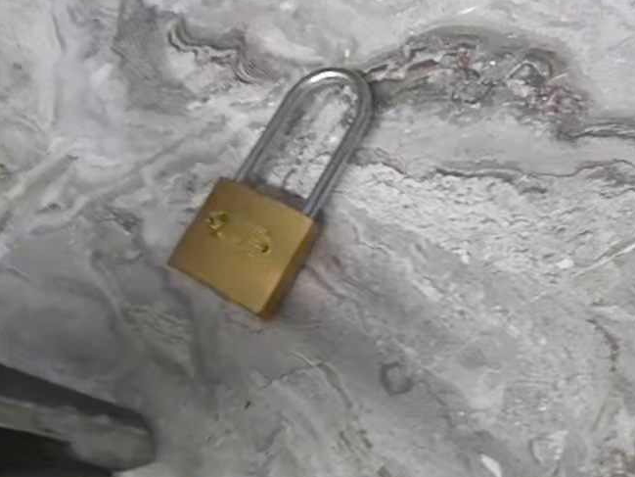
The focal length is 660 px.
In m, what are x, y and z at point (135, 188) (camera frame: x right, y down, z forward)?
(-0.089, -0.022, 0.349)

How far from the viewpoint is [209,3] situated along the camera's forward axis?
385mm

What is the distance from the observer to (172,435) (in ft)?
0.925

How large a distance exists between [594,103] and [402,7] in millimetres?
110

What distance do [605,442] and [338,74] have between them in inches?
7.73

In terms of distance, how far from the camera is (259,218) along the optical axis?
0.290m

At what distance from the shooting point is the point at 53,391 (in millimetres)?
151

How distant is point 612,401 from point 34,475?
7.02 inches

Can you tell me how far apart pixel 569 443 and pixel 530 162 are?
10.9 cm

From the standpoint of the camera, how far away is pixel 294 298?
286mm

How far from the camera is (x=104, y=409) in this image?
0.151 m

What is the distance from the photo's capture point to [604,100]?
0.266 m

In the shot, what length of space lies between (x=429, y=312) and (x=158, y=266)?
0.135 metres

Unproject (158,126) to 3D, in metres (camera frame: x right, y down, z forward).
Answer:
(-0.080, -0.053, 0.361)

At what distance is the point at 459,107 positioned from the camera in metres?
0.293

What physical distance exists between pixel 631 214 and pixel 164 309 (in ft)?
0.674

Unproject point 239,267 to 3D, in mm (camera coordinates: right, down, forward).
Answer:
(-31, 13, 285)

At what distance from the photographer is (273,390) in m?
0.272
